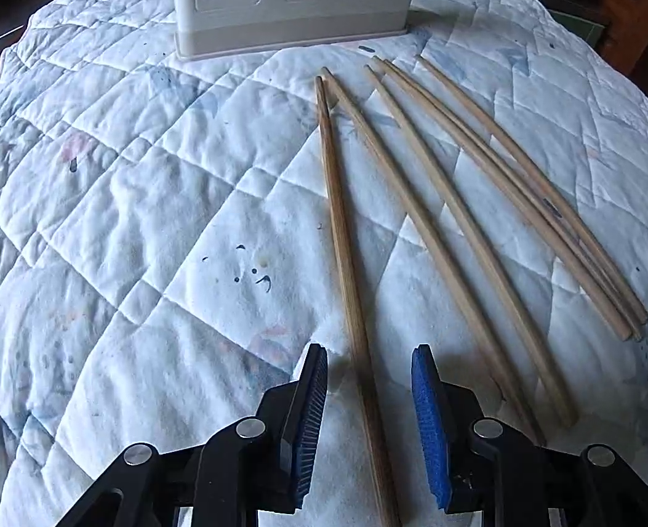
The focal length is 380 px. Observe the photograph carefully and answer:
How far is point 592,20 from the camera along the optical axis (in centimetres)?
67.8

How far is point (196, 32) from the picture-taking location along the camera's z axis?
216 mm

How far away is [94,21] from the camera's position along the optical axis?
0.286 meters

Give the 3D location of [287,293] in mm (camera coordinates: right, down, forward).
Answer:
(-14, 12, 146)

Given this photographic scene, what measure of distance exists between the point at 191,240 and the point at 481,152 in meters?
0.158

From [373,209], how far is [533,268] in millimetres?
82

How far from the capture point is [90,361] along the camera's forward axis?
0.125 m

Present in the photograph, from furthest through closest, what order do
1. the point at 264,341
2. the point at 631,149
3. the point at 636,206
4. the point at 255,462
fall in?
the point at 631,149 > the point at 636,206 > the point at 264,341 > the point at 255,462

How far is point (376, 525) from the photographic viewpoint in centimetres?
10.4

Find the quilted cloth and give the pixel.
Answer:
[120,244]

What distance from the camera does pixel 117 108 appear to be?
0.667 ft

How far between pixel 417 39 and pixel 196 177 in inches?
9.00

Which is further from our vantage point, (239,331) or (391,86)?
(391,86)

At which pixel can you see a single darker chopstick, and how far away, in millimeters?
[351,281], 147 millimeters

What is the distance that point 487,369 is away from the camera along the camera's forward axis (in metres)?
0.135

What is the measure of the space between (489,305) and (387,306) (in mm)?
45

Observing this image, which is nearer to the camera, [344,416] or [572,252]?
[344,416]

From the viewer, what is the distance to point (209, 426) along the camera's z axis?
0.389 feet

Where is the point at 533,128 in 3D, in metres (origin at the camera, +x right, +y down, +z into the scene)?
(0.143, -0.095, 0.223)
